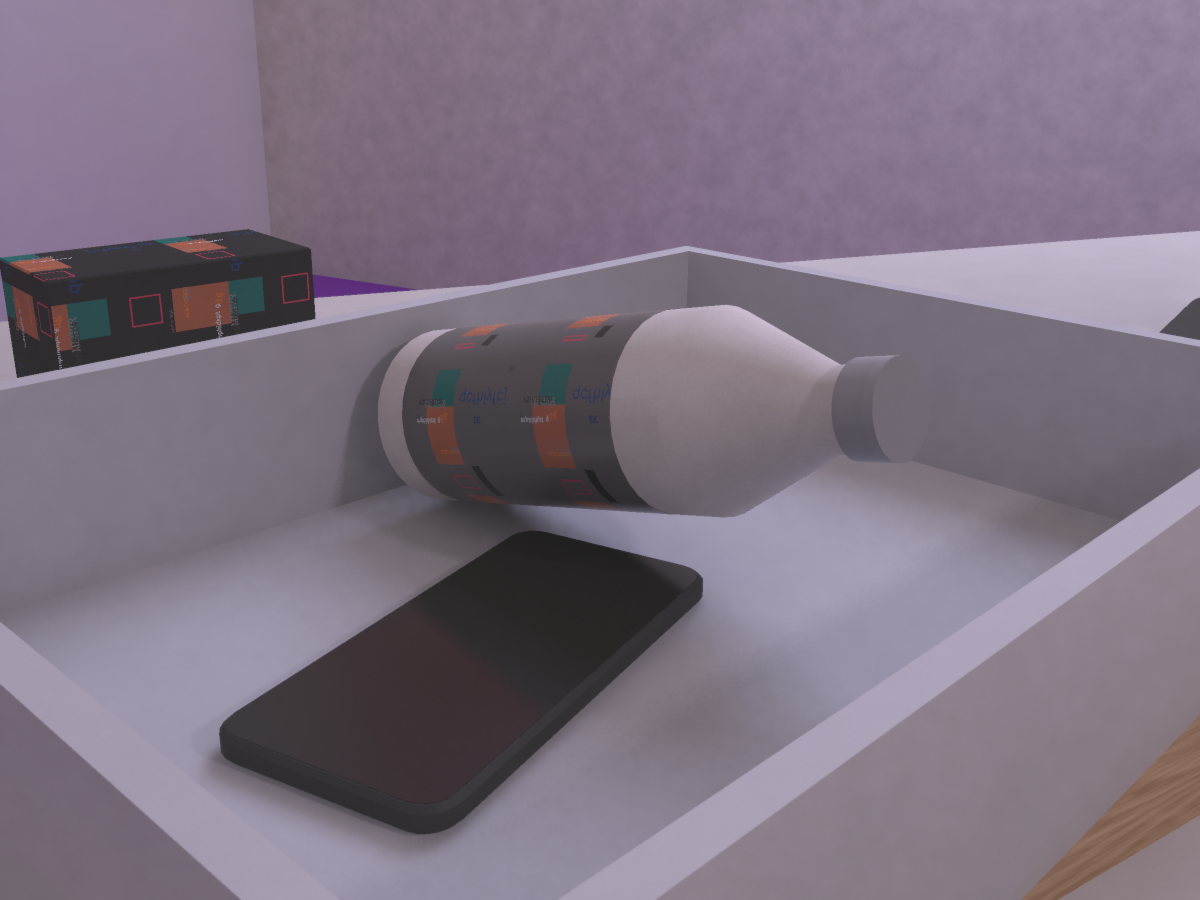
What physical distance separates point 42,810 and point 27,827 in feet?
0.040

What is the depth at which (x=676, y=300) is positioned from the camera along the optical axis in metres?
0.599

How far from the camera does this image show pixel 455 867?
285mm

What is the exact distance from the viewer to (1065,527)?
472 millimetres

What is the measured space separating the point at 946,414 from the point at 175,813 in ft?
1.311

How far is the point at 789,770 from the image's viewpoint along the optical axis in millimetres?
198

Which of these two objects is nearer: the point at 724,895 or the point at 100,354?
the point at 724,895

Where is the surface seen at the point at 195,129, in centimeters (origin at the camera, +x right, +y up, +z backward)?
(-128.6, 101.9, -399.2)

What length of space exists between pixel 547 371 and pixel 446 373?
0.052 metres

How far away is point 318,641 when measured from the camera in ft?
1.256

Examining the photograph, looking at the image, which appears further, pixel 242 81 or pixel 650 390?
pixel 242 81

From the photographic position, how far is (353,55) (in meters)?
3.984

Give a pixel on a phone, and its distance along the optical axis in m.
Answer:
(461,680), 0.346 m

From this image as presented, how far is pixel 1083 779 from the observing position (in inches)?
11.50

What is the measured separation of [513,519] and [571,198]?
337.8cm

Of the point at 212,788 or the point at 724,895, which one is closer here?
the point at 724,895

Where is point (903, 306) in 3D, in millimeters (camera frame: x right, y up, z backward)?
(126, 60, -523)

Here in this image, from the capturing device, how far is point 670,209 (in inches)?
142.31
